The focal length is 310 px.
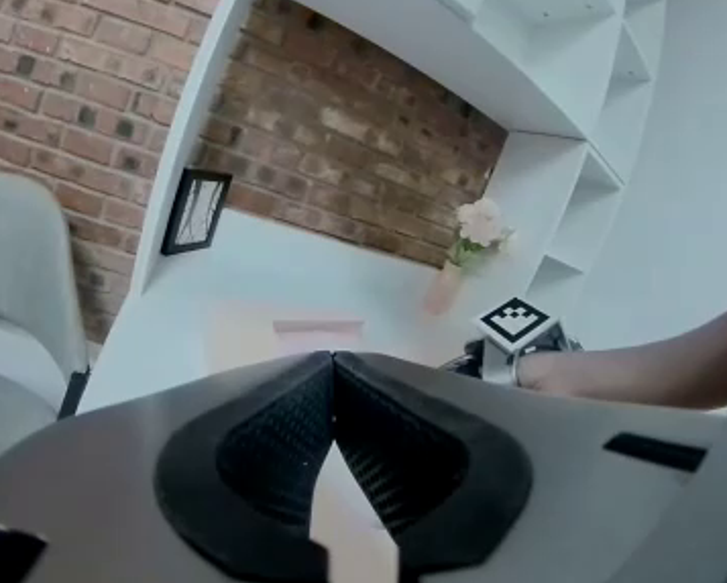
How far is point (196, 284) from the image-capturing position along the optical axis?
443mm

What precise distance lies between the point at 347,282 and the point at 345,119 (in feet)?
1.25

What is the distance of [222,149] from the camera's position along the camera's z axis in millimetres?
545

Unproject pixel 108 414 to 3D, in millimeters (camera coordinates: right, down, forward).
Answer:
(-61, 35, 64)

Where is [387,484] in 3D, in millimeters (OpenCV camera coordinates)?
(8, 62, 98)

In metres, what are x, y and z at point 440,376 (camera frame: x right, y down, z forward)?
(0.024, 0.027, 0.100)

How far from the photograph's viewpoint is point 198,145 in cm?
52.1

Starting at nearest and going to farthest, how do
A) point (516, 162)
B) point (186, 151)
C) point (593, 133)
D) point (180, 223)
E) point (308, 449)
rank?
1. point (308, 449)
2. point (186, 151)
3. point (180, 223)
4. point (593, 133)
5. point (516, 162)

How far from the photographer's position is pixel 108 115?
0.42 metres

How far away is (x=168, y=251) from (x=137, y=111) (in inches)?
11.91

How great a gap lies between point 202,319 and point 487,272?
0.64 metres

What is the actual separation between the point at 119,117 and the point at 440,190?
0.81m

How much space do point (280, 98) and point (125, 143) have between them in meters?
0.34

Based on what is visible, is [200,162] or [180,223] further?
[200,162]

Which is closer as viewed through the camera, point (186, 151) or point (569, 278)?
point (186, 151)

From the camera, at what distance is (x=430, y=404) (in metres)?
0.08

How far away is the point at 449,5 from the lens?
0.932ft

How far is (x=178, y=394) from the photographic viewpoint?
0.08m

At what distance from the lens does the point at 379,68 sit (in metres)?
0.57

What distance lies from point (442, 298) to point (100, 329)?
86.3cm

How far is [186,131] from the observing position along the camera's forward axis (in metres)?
0.28

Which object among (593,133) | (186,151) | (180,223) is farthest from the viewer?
(593,133)

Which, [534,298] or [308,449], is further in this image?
[534,298]
